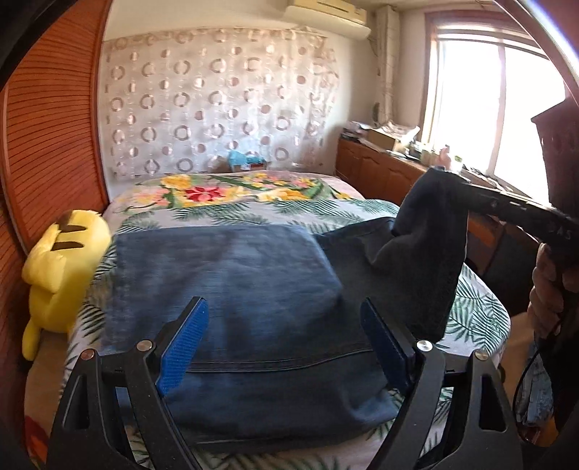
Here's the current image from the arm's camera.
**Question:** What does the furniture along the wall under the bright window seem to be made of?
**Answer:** Wood

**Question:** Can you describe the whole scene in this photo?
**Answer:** This is a bedroom with a large dark blue garment spread over a bed with leaf-patterned bedding. A black gripper with blue tips is in the foreground, and a hand at the right holds another black device near a raised part of the garment. A patterned curtain, a bright window, wooden furniture and a yellow plush toy are around the bed.

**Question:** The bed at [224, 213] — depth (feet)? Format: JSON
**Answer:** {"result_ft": 1.4}

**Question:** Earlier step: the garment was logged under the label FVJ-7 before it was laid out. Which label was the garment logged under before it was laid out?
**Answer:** FVJ-7

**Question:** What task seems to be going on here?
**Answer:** Folding or arranging a garment

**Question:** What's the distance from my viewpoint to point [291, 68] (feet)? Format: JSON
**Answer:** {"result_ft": 5.3}

